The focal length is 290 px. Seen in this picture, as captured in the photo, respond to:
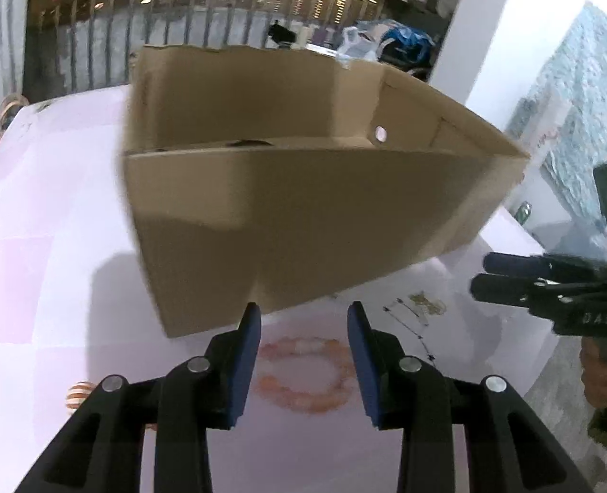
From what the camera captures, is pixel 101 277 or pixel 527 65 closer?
pixel 101 277

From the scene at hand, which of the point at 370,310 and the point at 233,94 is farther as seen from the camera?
the point at 233,94

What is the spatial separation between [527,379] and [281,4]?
2.476 m

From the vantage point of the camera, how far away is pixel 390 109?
356mm

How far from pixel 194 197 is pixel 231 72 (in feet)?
0.745

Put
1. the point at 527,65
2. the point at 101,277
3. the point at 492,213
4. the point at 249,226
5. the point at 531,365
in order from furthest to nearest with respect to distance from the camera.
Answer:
1. the point at 527,65
2. the point at 492,213
3. the point at 531,365
4. the point at 101,277
5. the point at 249,226

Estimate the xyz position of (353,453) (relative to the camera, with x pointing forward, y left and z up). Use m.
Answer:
(0.126, -0.027, -0.110)

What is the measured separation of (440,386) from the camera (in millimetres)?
66

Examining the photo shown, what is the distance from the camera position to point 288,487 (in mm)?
108

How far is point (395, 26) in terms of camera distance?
53.04 inches

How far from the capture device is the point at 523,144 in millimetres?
1187

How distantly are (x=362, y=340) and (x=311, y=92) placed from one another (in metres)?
0.303

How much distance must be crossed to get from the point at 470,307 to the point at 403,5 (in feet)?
8.415

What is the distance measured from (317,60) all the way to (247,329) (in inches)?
11.90

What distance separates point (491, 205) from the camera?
9.07 inches

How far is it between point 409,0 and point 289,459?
96.04 inches

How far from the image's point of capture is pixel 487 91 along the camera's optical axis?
1098mm

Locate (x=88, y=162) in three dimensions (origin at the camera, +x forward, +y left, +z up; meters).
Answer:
(0.237, 0.225, 0.087)

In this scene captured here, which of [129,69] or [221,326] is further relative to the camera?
[129,69]

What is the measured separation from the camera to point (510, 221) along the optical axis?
35.1 centimetres

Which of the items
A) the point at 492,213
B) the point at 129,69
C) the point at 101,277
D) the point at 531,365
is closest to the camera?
the point at 101,277

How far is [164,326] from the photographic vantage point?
140mm

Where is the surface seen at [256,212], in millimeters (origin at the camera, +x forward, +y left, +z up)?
(110, 18, 13)
